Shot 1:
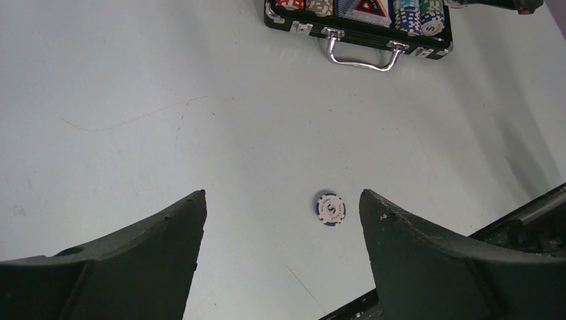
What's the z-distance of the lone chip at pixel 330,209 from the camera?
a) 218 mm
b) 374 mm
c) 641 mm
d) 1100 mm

b) 374 mm

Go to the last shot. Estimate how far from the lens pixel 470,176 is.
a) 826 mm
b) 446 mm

b) 446 mm

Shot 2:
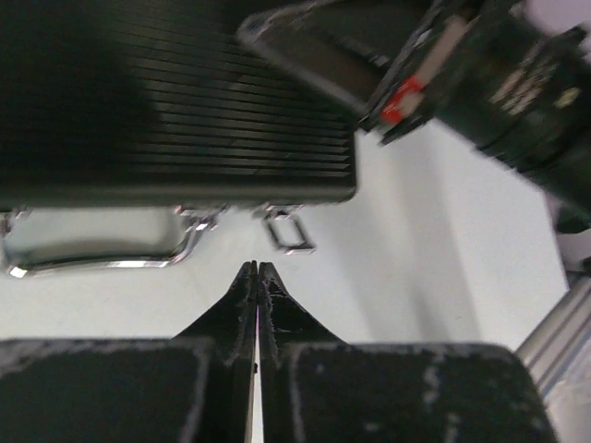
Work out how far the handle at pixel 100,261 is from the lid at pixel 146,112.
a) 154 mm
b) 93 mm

b) 93 mm

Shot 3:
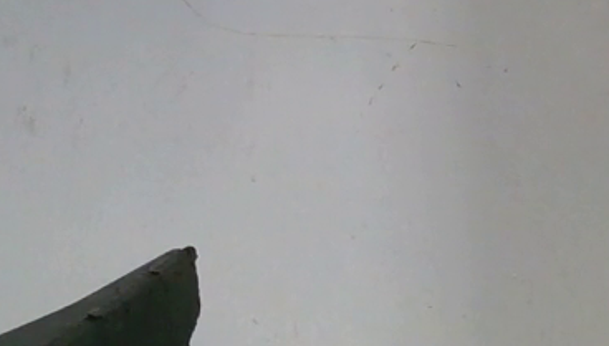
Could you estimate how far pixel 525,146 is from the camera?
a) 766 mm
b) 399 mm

b) 399 mm

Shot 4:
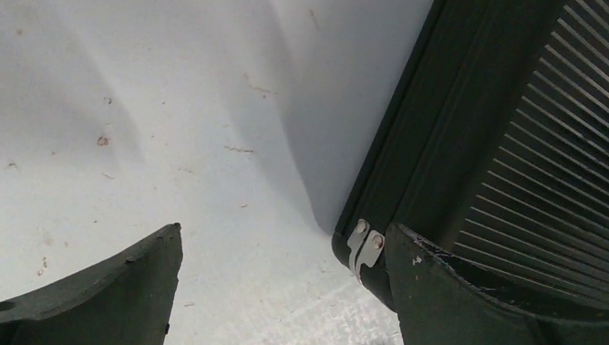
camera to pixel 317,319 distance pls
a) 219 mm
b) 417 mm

a) 219 mm

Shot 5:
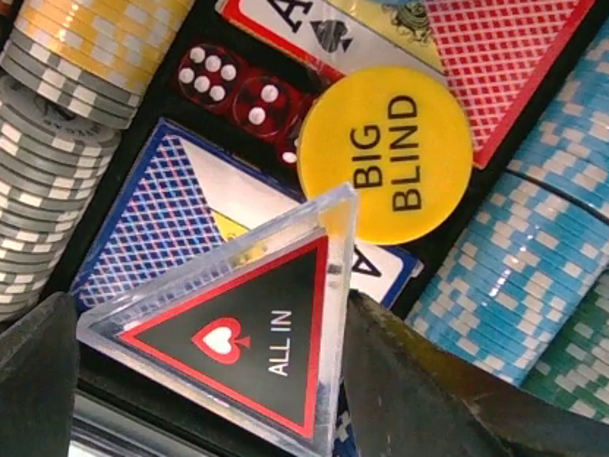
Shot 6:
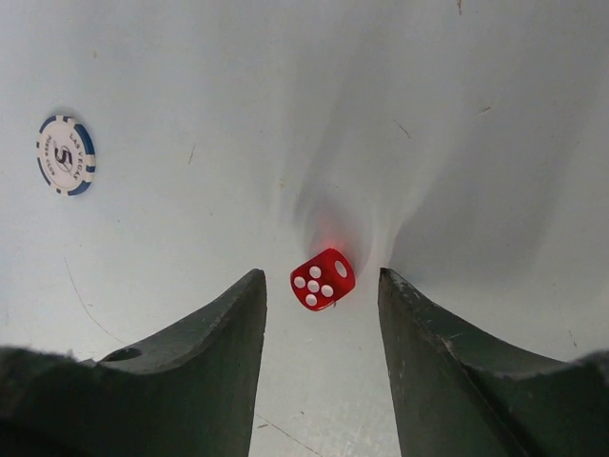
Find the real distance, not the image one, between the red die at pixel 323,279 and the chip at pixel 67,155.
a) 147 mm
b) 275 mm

a) 147 mm

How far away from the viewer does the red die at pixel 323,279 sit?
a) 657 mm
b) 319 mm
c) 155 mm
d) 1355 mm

c) 155 mm

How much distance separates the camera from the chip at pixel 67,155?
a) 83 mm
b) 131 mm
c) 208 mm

c) 208 mm

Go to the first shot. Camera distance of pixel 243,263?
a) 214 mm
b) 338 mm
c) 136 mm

b) 338 mm

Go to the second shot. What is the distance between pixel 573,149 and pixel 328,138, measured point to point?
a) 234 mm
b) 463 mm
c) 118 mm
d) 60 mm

c) 118 mm

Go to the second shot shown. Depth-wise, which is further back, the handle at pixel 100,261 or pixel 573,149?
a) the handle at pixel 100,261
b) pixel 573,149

a) the handle at pixel 100,261

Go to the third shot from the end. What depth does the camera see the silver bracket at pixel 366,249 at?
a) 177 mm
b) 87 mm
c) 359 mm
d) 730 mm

a) 177 mm

